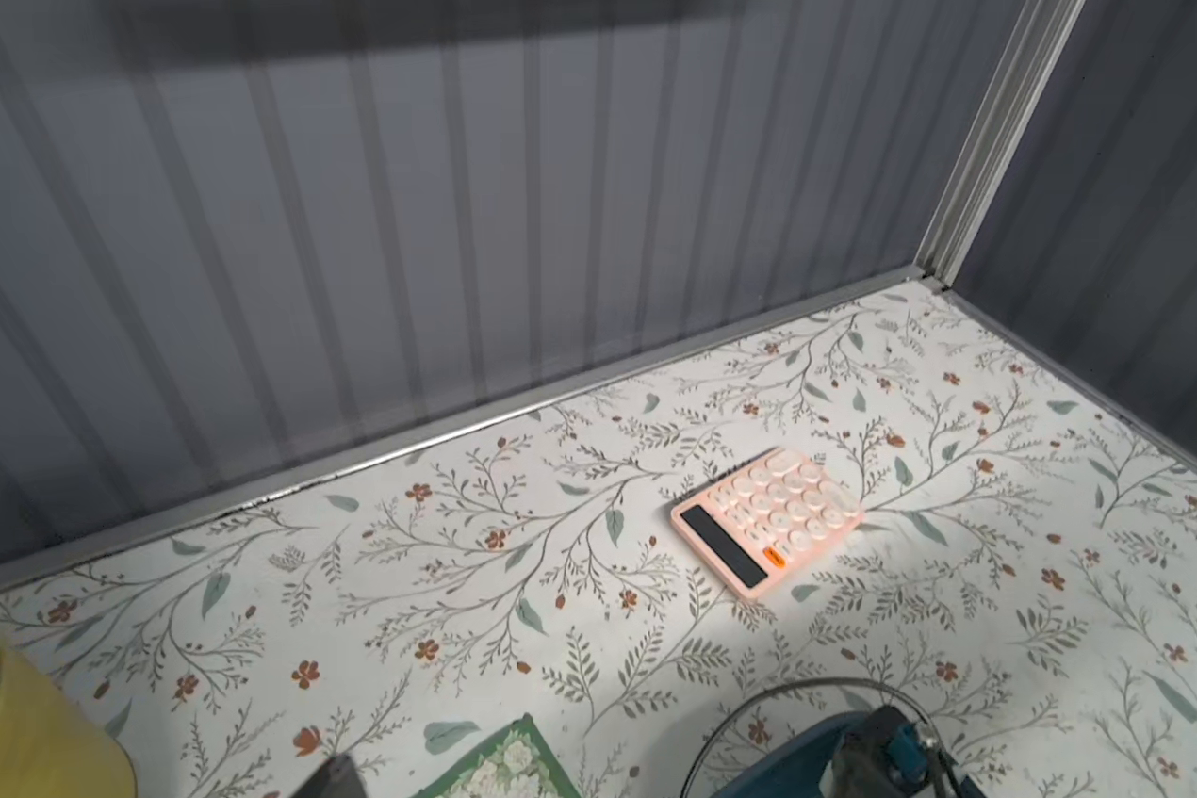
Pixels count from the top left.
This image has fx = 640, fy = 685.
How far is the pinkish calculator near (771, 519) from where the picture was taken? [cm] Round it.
About 48 cm from the camera.
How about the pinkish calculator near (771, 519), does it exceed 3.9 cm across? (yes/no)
yes
